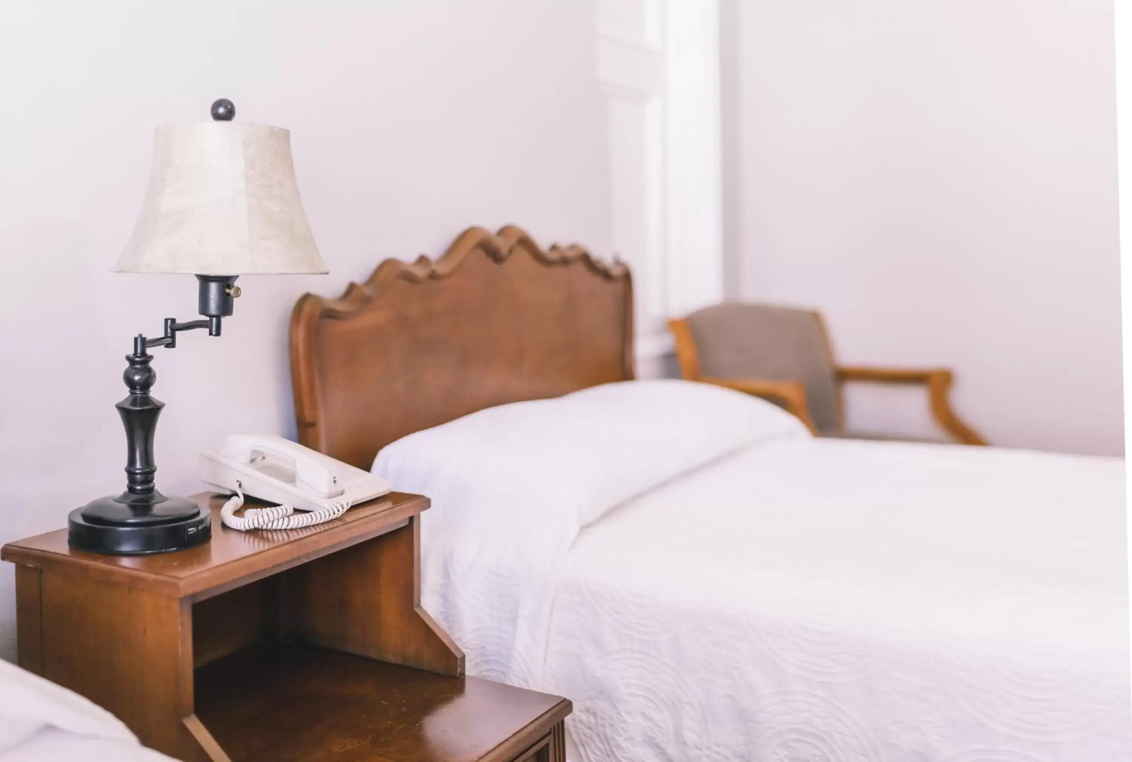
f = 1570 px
(1) Could you check which is nearer to the camera, the white corded telephone or the chair armrest near [933, 391]? Answer in a sentence.
Solution: Between the white corded telephone and the chair armrest near [933, 391], the one closer to the camera is the white corded telephone.
(2) What's the camera's distance to the wooden headboard? Answer in a sentence.
Solution: Judging by eye, the wooden headboard is 304cm from the camera.
(3) how far is the chair backrest cushion near [769, 351] from the chair armrest near [933, 391] in real life
Answer in a sentence.
Solution: The distance separating the chair armrest near [933, 391] and the chair backrest cushion near [769, 351] is roughly 44cm.
(4) Who is nearer to the camera, the table lamp or the chair backrest cushion? Answer in a sentence.
Solution: The nearer to the camera, of the table lamp and the chair backrest cushion, is the table lamp.
(5) Does point [556, 6] lie beyond 200cm of the camera? True or false?
Solution: true
(6) Find the depth of point [920, 221]. Answer in a sentence.
Solution: From where the picture was taken, point [920, 221] is about 421cm away.
(7) Based on this photo, what's the distance between the table lamp near [217, 245] and the white corded telephone near [285, 483]? Answer in a sentence.
Solution: The straight-line distance between the table lamp near [217, 245] and the white corded telephone near [285, 483] is 41cm.
(8) What depth does the camera see point [526, 371] at? Tell me briefly.
Solution: Looking through the camera, point [526, 371] is about 327cm away.
